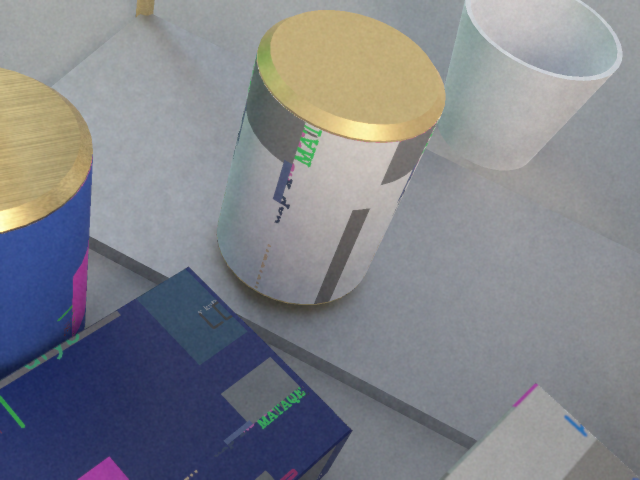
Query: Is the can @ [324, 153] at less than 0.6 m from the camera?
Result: yes
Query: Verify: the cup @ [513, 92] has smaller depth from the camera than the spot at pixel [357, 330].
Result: no
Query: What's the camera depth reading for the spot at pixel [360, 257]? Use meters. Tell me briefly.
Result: The depth at the spot at pixel [360, 257] is 0.344 m.
